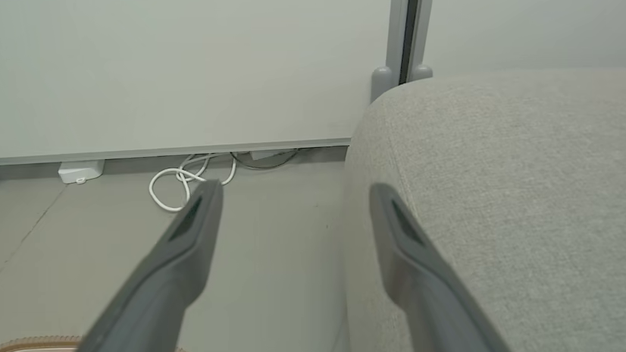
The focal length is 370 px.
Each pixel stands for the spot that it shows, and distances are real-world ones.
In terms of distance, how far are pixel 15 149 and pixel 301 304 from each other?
0.745 m

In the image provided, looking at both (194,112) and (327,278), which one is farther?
(194,112)

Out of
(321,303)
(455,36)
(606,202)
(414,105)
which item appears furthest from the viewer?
(455,36)

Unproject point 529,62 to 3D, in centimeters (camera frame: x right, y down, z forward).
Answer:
(41.8, -22.0, 72.1)

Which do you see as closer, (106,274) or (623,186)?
(623,186)

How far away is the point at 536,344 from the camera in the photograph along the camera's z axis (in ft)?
0.600

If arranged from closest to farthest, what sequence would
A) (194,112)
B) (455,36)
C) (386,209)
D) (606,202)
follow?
(386,209)
(606,202)
(455,36)
(194,112)

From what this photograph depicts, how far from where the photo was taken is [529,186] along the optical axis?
10.24 inches

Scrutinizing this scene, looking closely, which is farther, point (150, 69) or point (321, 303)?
point (150, 69)

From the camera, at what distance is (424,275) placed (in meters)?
0.075

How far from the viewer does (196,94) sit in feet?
2.443

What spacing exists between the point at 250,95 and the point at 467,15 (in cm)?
42.9

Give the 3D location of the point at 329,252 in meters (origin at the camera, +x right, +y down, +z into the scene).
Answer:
(0.029, 0.139, 0.683)

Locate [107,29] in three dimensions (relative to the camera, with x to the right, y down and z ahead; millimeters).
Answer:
(-375, -267, 655)

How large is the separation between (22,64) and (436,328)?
890 mm

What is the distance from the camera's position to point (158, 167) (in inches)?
35.26

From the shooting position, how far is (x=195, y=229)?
0.086 meters

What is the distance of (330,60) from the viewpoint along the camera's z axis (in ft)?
2.331

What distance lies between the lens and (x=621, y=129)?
296 mm

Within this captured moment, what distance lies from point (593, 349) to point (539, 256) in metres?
0.056

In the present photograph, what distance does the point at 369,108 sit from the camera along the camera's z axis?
0.460 meters

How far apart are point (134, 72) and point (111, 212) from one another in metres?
0.303

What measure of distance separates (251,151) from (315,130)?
185mm
